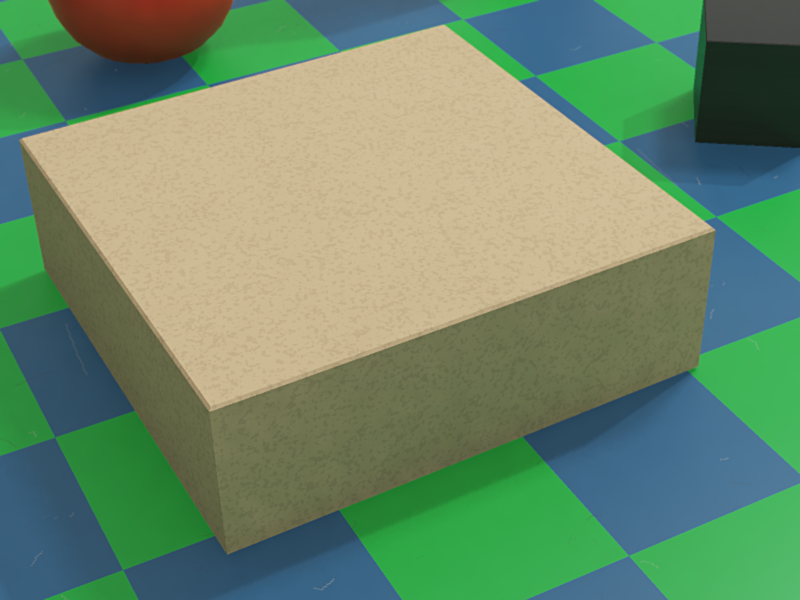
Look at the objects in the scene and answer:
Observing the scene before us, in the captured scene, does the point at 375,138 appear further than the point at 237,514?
Yes

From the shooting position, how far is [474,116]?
47.8 centimetres

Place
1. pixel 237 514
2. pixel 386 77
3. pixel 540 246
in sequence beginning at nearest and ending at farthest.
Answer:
pixel 237 514 < pixel 540 246 < pixel 386 77

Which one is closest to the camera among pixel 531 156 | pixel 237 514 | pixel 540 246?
pixel 237 514

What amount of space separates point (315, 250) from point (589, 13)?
27.8cm

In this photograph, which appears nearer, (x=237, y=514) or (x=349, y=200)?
(x=237, y=514)

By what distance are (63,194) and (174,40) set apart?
16.4cm

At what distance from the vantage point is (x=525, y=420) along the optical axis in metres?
0.427

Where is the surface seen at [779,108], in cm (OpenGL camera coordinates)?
(13.9, 7.0, -54.8)

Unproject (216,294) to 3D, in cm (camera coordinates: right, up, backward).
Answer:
(-4.9, 0.1, -40.3)

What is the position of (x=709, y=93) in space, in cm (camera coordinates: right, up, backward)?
(11.3, 7.5, -54.8)

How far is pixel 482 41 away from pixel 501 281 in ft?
0.816

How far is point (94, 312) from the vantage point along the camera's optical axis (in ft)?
1.480

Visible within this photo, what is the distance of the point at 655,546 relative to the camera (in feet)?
1.298

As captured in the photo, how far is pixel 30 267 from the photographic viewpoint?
50.4 centimetres

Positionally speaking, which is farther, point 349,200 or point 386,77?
point 386,77

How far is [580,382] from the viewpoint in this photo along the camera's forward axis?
0.430 m

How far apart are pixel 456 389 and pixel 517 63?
244 millimetres

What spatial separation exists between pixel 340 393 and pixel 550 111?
0.142m

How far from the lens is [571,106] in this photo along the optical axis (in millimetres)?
585

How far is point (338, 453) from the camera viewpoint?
396 mm

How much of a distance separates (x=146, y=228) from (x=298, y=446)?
0.086 m

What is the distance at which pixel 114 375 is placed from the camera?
454 mm
